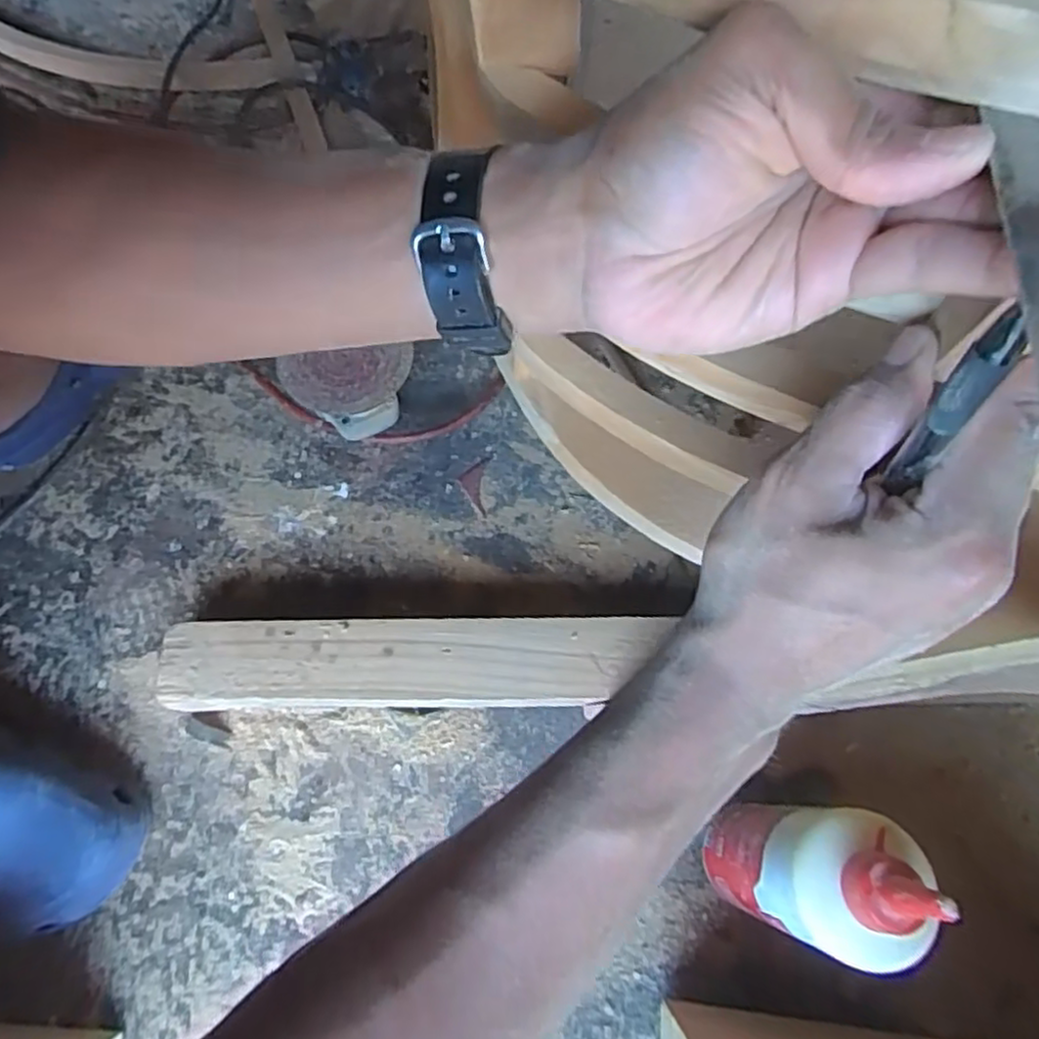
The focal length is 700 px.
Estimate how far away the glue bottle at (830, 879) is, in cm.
38.1
